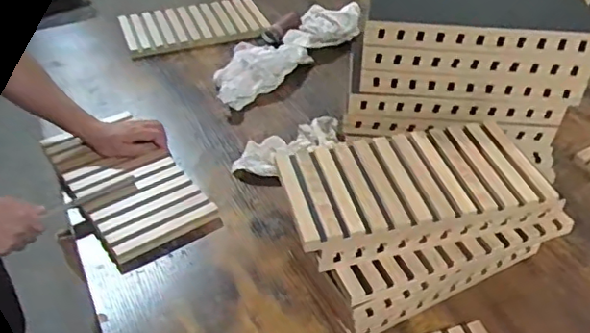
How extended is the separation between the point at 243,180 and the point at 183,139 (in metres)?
0.172

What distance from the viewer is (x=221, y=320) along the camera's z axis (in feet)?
2.747

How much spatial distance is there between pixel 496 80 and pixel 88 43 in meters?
0.931

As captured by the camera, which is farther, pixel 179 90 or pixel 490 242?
pixel 179 90

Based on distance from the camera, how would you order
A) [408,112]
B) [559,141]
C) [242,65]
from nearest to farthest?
1. [408,112]
2. [559,141]
3. [242,65]

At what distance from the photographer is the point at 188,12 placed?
159.4 cm

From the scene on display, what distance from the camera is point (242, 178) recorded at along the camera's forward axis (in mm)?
1090

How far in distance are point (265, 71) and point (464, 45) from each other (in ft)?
1.653

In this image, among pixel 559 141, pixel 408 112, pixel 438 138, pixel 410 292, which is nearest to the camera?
pixel 410 292

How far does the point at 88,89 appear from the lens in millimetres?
1331

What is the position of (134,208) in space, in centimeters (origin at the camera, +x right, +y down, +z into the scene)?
(-27.6, 7.2, 99.9)

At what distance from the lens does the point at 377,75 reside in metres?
1.016

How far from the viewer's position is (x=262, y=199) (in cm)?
106.2

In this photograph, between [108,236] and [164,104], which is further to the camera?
[164,104]

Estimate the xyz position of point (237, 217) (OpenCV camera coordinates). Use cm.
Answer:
(-9.8, 8.8, 100.0)

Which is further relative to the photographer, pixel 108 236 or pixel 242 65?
pixel 242 65

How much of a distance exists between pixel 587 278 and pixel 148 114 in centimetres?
90.9

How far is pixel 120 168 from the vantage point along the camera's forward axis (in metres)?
1.073

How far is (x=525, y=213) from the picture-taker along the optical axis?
831 millimetres

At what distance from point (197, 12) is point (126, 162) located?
0.696m

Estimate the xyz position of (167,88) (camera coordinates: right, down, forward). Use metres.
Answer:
(-0.279, -0.172, 1.276)

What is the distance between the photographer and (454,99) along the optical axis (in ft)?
3.322

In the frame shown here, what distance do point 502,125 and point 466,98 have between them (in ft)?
0.285
